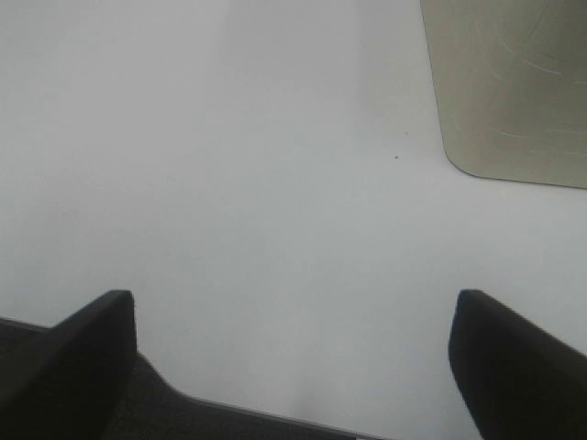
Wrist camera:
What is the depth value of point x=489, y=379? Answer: 10.2 centimeters
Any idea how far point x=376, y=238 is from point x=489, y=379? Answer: 28.1 centimeters
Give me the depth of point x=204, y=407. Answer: 29.9 centimeters
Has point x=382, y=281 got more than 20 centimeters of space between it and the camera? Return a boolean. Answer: True
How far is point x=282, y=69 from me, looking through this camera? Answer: 48.9 centimeters
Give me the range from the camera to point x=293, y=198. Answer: 39.8 centimeters
